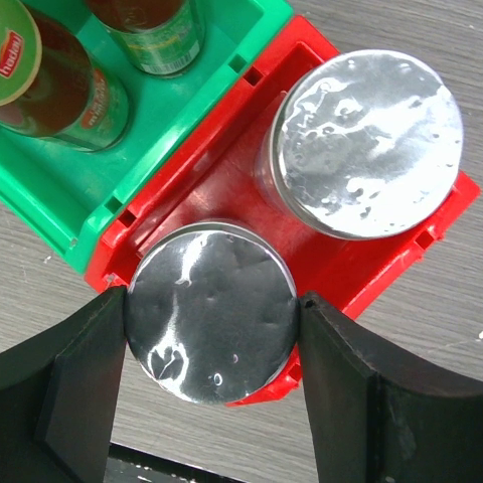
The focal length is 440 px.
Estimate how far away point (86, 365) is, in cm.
10.3
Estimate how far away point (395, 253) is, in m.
0.207
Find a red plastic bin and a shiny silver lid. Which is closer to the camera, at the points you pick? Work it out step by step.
Red plastic bin: at (356, 272), depth ≈ 23.0 cm
Shiny silver lid: at (210, 312), depth ≈ 13.3 cm
Comparison: 13.3 < 23.0
Closer: shiny silver lid
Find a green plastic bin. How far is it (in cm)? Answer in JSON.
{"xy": [65, 188], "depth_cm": 28.8}
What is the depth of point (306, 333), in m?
0.131
